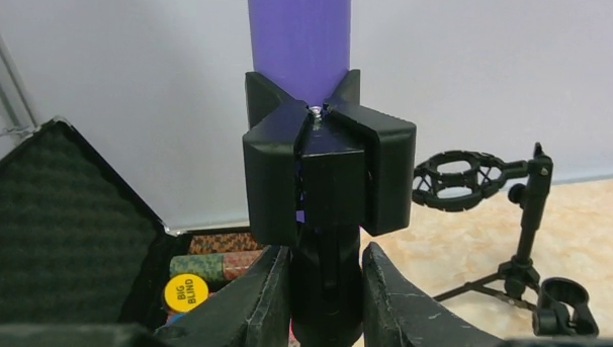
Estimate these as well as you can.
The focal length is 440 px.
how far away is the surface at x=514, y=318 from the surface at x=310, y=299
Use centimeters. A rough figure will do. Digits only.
45
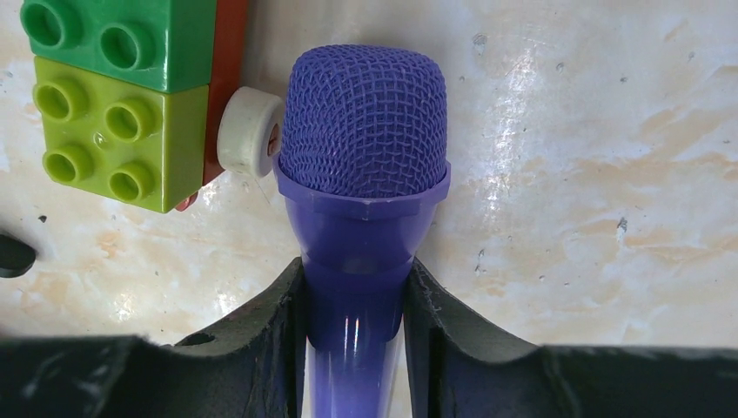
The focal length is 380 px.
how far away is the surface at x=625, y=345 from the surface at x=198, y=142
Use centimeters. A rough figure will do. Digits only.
10
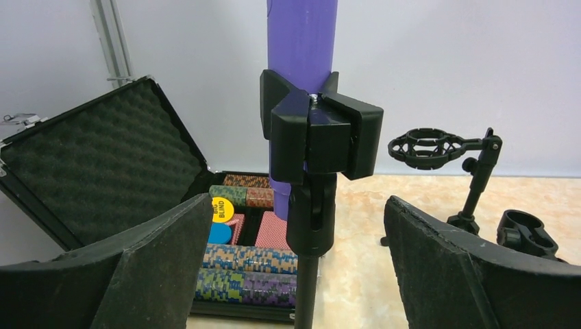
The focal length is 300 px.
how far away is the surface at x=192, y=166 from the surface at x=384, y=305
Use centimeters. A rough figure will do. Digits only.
41
